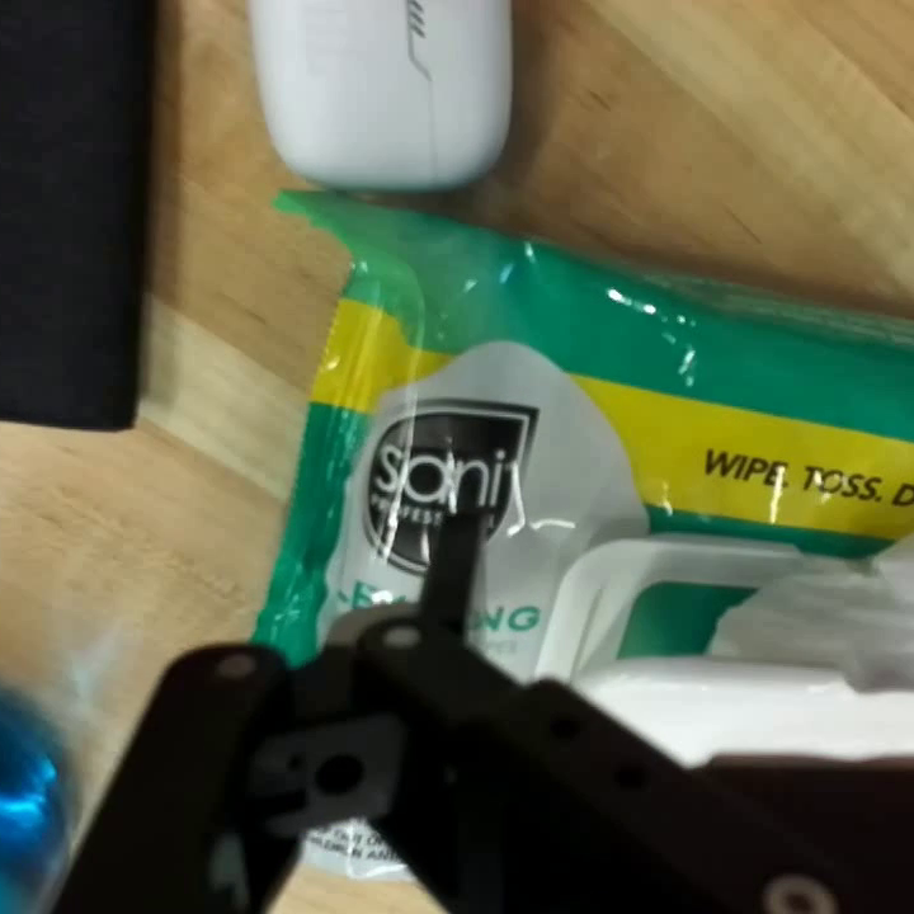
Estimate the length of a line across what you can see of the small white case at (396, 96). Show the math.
Physical size ≈ 4.6 cm
Edge pixels: (260, 96), (512, 96)
Size in the image = 512 - 260 = 252 px
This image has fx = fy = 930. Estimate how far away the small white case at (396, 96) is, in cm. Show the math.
Depth = focal length · physical size / size in the image = 930 · 4.6 / 252 = 17.0 cm
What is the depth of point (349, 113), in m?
0.169
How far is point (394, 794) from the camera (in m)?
0.115
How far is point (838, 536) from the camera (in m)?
0.188
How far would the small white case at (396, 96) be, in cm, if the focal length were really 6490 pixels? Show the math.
Depth = focal length · physical size / size in the image = 6490 · 4.6 / 252 = 118.5 cm
